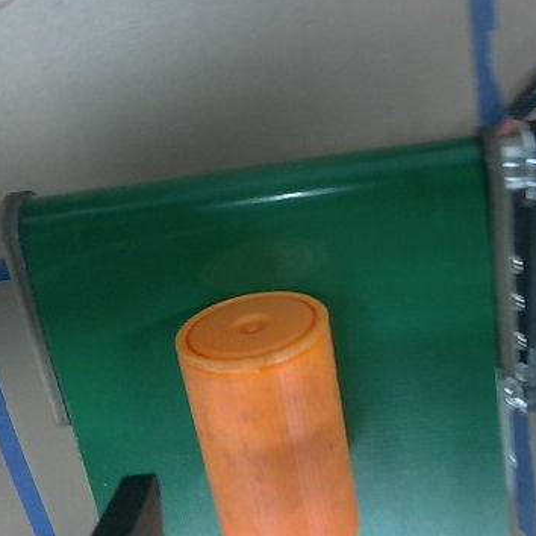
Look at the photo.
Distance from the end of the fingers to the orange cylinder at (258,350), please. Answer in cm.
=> 4.9
